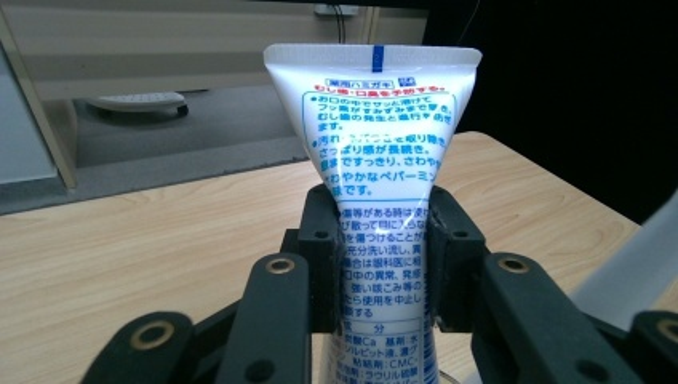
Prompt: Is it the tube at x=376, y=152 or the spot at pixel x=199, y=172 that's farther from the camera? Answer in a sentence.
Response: Between the tube at x=376, y=152 and the spot at pixel x=199, y=172, the object deeper in the scene is the spot at pixel x=199, y=172.

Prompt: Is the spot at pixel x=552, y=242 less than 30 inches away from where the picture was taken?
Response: Yes

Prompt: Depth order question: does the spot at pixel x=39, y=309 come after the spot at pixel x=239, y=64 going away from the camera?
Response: No

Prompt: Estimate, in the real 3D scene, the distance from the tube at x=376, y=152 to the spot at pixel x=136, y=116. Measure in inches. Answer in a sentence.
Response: The vector from the tube at x=376, y=152 to the spot at pixel x=136, y=116 has a length of 71 inches.

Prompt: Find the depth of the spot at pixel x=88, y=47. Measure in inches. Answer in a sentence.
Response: The distance between the camera and the spot at pixel x=88, y=47 comes out to 39 inches.

